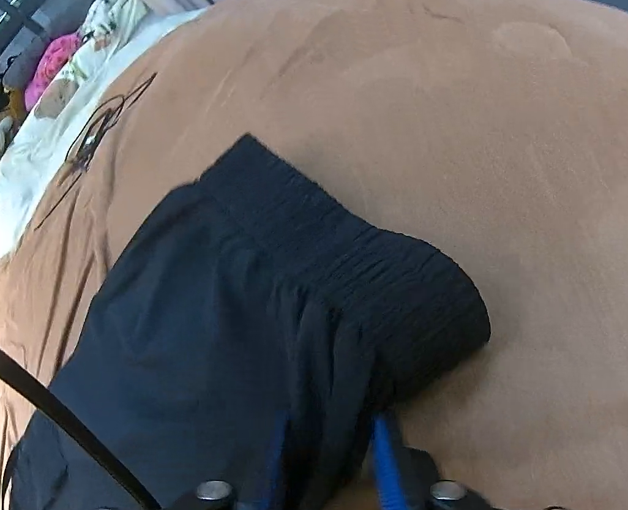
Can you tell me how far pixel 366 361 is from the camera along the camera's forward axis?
0.111 meters

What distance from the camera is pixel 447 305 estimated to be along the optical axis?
0.379 feet

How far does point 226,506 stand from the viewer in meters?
0.062

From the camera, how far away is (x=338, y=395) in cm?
11.0

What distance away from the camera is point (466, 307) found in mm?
116
